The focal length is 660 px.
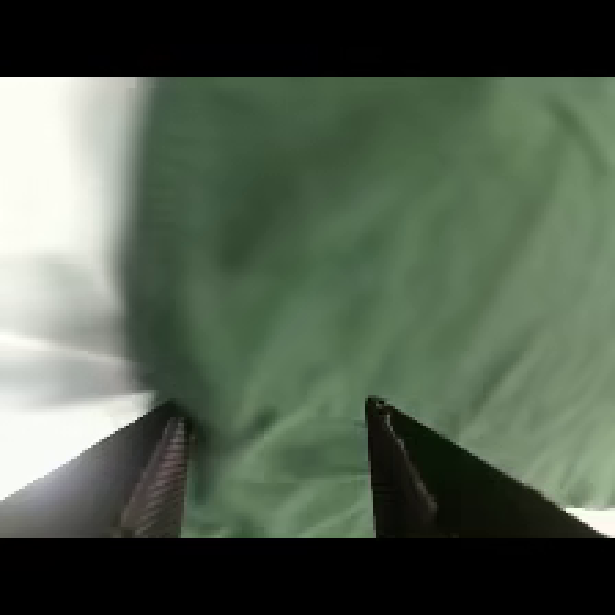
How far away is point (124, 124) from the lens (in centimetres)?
13.0

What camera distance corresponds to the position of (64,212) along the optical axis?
13.0 centimetres

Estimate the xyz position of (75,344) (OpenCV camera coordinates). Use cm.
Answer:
(-4.7, 0.6, 14.5)

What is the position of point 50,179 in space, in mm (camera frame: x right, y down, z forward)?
(-45, -26, 126)

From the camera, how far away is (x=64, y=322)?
0.141 meters

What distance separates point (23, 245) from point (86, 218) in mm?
13

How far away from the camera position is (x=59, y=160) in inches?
4.91

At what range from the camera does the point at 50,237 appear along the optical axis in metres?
0.131

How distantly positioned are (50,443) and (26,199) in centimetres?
6.0

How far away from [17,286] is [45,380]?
24 mm

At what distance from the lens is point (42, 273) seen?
133 millimetres

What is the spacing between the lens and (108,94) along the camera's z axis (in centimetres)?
12.5

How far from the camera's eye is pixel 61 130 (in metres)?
0.122

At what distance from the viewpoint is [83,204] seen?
0.432 feet

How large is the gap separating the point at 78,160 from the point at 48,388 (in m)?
0.052

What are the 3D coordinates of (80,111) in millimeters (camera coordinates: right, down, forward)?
(-38, -39, 123)
